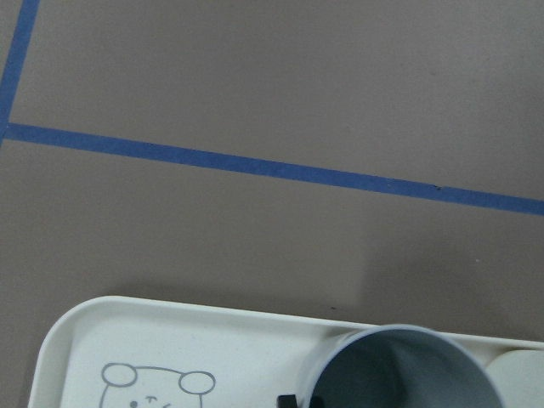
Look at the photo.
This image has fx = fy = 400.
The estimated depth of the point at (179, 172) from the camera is 0.234 metres.
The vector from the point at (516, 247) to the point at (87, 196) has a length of 0.262 metres.
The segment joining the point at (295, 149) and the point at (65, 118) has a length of 0.137 metres.
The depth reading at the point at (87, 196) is 0.227 metres.
